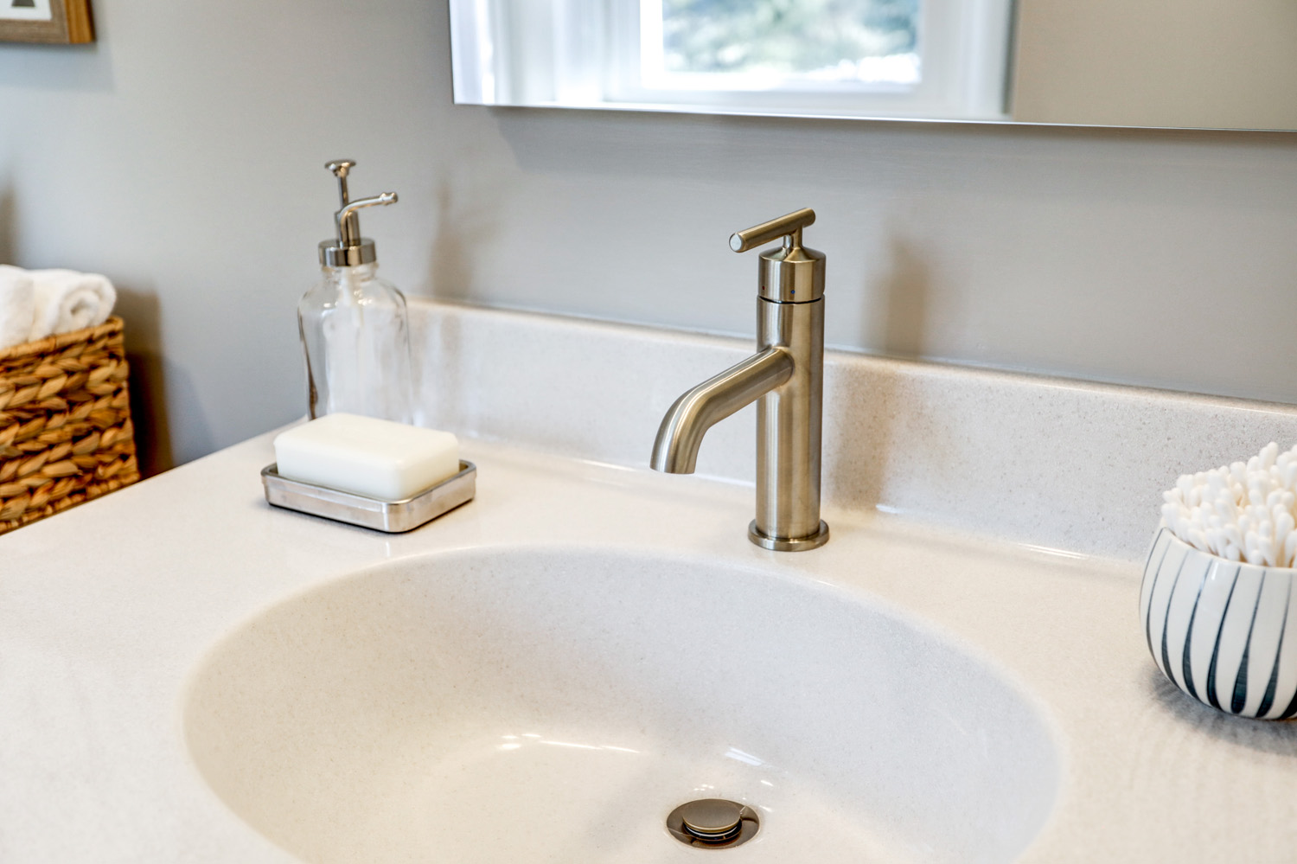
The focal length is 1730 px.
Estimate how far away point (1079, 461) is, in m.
0.960
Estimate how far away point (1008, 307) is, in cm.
97.2
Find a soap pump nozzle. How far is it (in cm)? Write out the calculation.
Position in the image: (350, 223)
Edge pixels: (348, 266), (353, 161)
Size in pixels = √((353 - 348)² + (266 - 161)²) = 105 px
Actual size ≈ 6.5 cm
Depth = focal length × actual size / size in pixels = 1730 × 6.5 / 105 = 107.1 cm
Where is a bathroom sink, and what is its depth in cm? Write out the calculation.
Position in the image: (612, 715)
Edge pixels: (184, 702), (1047, 734)
Size in pixels = √((1047 - 184)² + (734 - 702)²) = 864 px
Actual size ≈ 47.9 cm
Depth = focal length × actual size / size in pixels = 1730 × 47.9 / 864 = 95.9 cm
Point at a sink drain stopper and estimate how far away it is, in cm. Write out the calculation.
Position in the image: (712, 822)
Edge pixels: (667, 822), (759, 824)
Size in pixels = √((759 - 667)² + (824 - 822)²) = 92 px
Actual size ≈ 5.0 cm
Depth = focal length × actual size / size in pixels = 1730 × 5.0 / 92 = 94.0 cm
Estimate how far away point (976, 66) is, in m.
0.932
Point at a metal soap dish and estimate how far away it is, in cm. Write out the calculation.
Position in the image: (373, 506)
Edge pixels: (266, 498), (469, 501)
Size in pixels = √((469 - 266)² + (501 - 498)²) = 203 px
Actual size ≈ 12.0 cm
Depth = focal length × actual size / size in pixels = 1730 × 12.0 / 203 = 102.3 cm
